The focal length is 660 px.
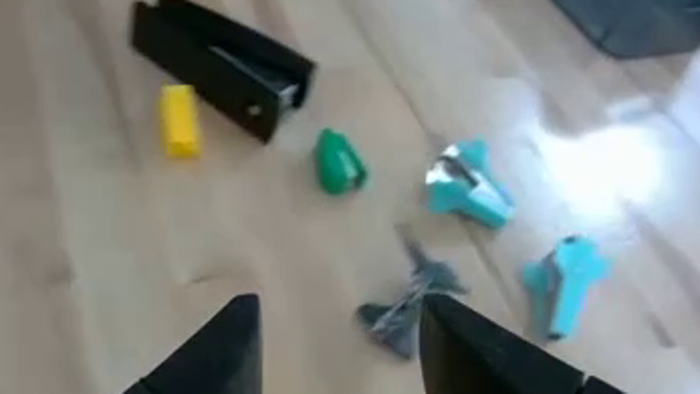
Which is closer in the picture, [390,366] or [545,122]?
[390,366]

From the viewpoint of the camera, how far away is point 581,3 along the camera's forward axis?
1.869 ft

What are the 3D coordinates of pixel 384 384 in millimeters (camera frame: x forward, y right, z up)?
(317, 16, -91)

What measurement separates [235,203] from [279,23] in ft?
0.574

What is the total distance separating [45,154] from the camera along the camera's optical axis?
35.0 cm

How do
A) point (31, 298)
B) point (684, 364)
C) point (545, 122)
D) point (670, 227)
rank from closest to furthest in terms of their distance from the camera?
point (31, 298)
point (684, 364)
point (670, 227)
point (545, 122)

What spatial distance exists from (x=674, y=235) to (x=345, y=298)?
236mm

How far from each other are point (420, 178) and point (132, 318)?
19.7 cm

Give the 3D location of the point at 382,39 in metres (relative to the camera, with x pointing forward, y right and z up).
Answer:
(0.499, 0.023, 0.117)

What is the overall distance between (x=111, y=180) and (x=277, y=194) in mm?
92

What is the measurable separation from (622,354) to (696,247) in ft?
0.383

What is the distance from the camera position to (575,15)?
579mm

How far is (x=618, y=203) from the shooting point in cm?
44.8

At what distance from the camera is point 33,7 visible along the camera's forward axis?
42.4 cm

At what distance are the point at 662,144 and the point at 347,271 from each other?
0.935 ft

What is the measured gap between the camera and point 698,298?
0.411 metres

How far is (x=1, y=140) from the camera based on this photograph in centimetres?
34.8

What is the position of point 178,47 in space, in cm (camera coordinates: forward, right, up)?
(40.2, -10.7, 9.2)

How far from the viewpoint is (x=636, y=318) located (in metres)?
0.387

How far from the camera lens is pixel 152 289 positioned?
1.034 ft

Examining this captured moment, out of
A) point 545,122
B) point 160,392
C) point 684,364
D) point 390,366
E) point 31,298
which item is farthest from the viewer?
point 545,122

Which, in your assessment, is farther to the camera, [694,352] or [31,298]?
[694,352]

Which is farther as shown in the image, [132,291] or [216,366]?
[132,291]
